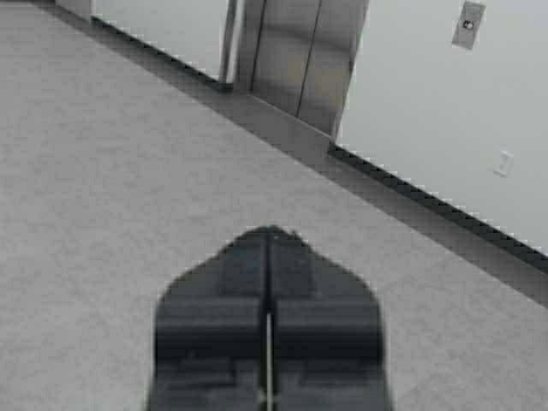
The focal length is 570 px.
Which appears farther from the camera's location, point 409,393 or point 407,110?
point 407,110

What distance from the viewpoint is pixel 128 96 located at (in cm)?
375.3

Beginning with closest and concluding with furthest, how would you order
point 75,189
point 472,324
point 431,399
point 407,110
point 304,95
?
point 431,399, point 472,324, point 75,189, point 407,110, point 304,95

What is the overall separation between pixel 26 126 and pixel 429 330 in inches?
91.11

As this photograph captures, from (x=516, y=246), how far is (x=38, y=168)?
7.537 ft

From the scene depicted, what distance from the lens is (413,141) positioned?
3.032m

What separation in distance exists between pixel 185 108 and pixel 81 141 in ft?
2.982

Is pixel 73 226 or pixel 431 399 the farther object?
pixel 73 226

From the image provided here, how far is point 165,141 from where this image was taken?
321.6 centimetres

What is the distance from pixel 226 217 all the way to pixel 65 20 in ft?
11.599

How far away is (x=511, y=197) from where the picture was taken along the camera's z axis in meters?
2.704

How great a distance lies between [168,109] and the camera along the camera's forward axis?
12.062 feet

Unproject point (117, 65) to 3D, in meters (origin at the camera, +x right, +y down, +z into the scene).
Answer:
(-1.162, -1.160, 4.289)

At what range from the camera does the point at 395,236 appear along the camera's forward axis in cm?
271.7

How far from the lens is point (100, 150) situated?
2967 mm

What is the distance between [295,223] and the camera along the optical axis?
8.705 feet

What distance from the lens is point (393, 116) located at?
10.139 ft

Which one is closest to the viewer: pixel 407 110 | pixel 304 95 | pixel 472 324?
pixel 472 324

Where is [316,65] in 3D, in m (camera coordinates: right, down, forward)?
(0.284, -1.012, 3.736)

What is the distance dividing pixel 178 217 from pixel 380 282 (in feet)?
2.994

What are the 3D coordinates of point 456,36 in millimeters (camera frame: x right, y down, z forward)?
(886, -886, 2753)

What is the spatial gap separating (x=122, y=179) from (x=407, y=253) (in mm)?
1382
